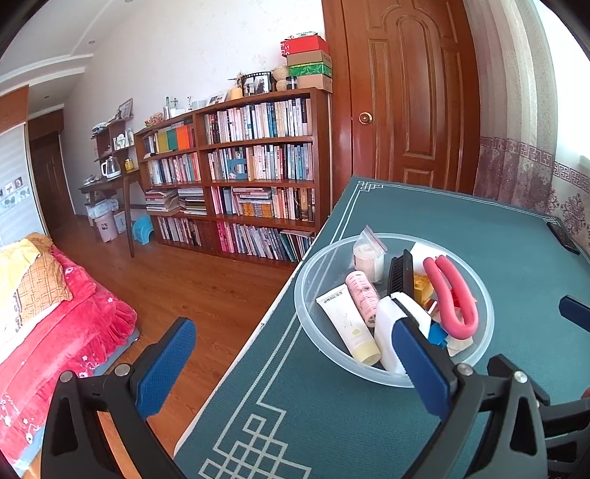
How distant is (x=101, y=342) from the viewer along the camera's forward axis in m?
0.728

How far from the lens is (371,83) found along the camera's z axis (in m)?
1.013

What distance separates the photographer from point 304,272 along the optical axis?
254mm

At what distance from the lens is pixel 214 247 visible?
1758mm

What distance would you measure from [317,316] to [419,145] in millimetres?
1215

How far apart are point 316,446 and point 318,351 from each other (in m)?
0.095

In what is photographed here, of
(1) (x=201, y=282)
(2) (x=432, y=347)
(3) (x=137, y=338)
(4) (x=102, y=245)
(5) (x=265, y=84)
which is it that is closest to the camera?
(2) (x=432, y=347)

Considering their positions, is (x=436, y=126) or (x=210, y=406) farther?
(x=436, y=126)

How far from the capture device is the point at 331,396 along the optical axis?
159 mm

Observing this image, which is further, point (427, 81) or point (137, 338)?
point (137, 338)

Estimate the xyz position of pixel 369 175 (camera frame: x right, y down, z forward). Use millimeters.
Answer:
(423, -370, 1262)

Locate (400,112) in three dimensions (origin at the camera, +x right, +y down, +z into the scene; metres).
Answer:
(0.558, -0.683, 1.034)

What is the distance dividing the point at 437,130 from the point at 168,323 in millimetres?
1818

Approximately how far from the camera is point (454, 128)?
3.093 feet

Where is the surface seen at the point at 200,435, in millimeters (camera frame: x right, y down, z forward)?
(-75, 153, 125)

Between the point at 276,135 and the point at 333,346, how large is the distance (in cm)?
125.3

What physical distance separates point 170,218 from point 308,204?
4.054 feet

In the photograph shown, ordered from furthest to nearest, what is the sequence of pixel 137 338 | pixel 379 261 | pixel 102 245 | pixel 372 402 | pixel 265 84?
pixel 102 245 > pixel 265 84 > pixel 137 338 > pixel 379 261 > pixel 372 402

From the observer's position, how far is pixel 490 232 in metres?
0.369

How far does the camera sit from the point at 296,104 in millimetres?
1100

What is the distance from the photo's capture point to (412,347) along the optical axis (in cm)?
8.3

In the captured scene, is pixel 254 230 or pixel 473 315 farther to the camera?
pixel 254 230

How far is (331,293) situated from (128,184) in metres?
2.106
